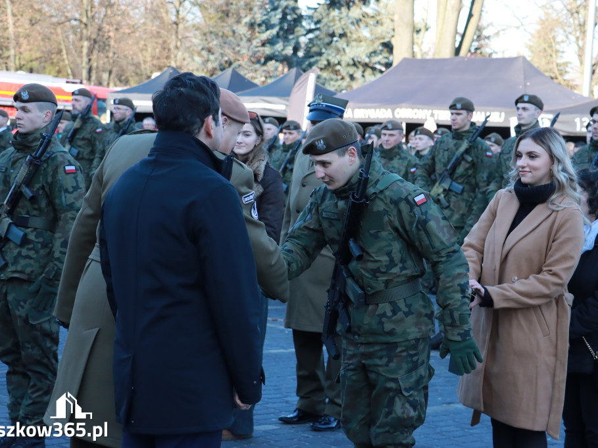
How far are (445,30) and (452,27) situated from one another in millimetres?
227

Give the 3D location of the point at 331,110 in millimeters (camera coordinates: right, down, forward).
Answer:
(232, -816, 5699)

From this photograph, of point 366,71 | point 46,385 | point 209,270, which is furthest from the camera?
point 366,71

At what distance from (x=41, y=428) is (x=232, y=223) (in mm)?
3026

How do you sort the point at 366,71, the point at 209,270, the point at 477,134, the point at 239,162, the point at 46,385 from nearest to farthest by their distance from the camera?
the point at 209,270, the point at 239,162, the point at 46,385, the point at 477,134, the point at 366,71

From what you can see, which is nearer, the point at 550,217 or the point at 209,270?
the point at 209,270

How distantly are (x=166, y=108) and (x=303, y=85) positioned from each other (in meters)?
14.3

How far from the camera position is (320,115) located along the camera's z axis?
222 inches

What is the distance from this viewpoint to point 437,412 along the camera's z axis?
245 inches

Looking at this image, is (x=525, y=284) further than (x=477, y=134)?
No

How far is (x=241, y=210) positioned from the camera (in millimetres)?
2670

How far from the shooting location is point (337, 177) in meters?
3.87

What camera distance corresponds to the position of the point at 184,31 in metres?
37.0

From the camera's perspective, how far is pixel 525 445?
4030 millimetres

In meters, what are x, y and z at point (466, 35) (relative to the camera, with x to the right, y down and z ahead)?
(5.39, -6.08, 25.57)

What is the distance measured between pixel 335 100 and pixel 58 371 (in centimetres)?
320

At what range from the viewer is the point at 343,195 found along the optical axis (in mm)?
3959

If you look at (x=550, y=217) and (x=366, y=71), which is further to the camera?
(x=366, y=71)

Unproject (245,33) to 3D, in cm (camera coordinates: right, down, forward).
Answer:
(-242, -863, 3594)

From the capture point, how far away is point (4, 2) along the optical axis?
106ft

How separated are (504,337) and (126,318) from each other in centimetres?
218

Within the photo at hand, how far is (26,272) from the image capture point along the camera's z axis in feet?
16.6

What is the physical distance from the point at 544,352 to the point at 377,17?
108 feet
